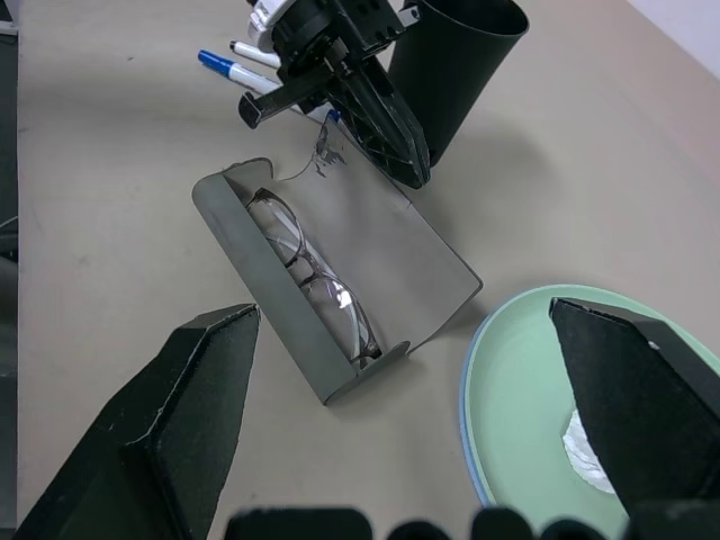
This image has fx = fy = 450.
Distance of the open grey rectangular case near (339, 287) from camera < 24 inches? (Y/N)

Y.

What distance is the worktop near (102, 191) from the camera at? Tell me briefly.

The estimated depth of the worktop near (102, 191) from the camera is 10.6 inches.

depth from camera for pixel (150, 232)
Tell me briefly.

The distance from the camera to pixel (150, 232) is 10.3 inches.

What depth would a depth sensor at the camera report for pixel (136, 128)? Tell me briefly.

The z-distance from the camera to pixel (136, 128) is 11.8 inches.

